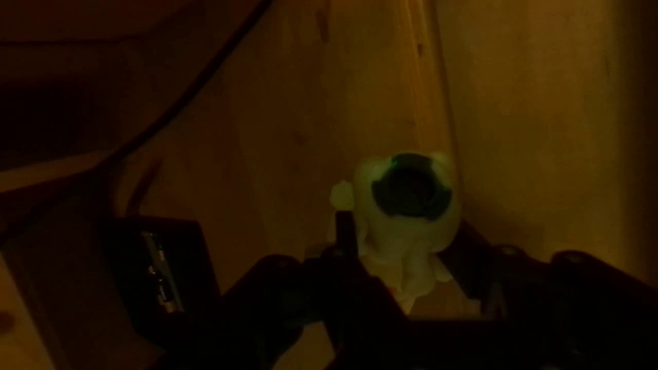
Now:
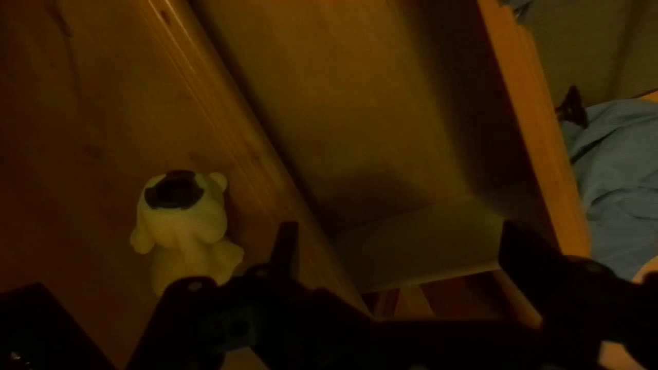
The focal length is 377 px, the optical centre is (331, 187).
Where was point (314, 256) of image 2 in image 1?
[459, 295]
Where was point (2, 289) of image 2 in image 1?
[163, 214]
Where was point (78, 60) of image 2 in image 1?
[323, 63]
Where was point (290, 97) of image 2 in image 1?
[461, 130]
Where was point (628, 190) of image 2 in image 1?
out of view
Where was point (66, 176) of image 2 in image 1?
[262, 148]
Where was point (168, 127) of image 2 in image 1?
[378, 141]
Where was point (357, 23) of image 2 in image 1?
[565, 81]
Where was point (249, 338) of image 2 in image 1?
on the gripper
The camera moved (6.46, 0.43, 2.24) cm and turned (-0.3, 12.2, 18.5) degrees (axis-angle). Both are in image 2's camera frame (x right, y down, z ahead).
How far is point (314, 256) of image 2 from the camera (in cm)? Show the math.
In image 1: (459, 295)
Lens distortion: small
With the camera's turn undone = (459, 295) rotated by (0.3, -12.2, -18.5) degrees = (401, 256)
Disparity in x = 401 - 314 = 87 px
Pixels from centre = 401 - 331 = 70 px
Depth = (focal length × move right - pixels from centre × move ahead) / disparity = (377 × 6.46 - 70 × 2.24) / 87 = (2435.42 - 156.8) / 87 = 2278.62 / 87 = 26.2 cm
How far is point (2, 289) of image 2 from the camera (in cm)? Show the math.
In image 1: (163, 214)
Lens distortion: small
With the camera's turn undone = (163, 214) rotated by (0.3, -12.2, -18.5) degrees = (77, 288)
Disparity in x = 77 - 2 = 75 px
Pixels from centre = 77 - 331 = -254 px
Depth = (focal length × move right - pixels from centre × move ahead) / disparity = (377 × 6.46 - (-254) × 2.24) / 75 = (2435.42 - (-568.96)) / 75 = 3004.38 / 75 = 40.1 cm
